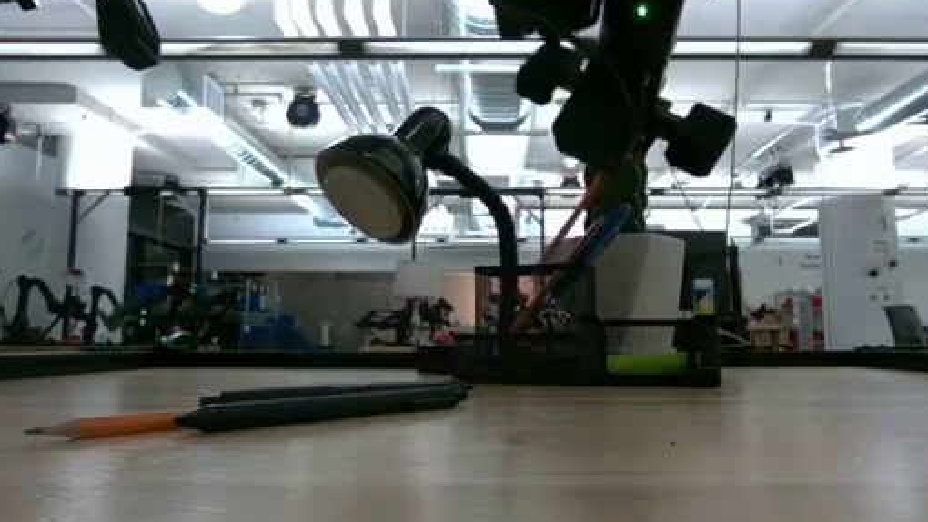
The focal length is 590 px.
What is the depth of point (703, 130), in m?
0.469
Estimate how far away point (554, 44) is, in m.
0.529
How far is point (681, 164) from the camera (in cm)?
47.5
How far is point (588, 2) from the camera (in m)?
0.416
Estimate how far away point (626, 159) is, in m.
0.444
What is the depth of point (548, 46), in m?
0.528
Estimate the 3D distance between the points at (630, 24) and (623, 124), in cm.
6.8
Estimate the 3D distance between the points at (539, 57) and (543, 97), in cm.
3.8
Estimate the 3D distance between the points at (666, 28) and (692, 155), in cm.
9.9
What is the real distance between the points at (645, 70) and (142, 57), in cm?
40.0
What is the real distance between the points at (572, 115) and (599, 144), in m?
0.033
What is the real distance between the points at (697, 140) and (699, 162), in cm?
1.7
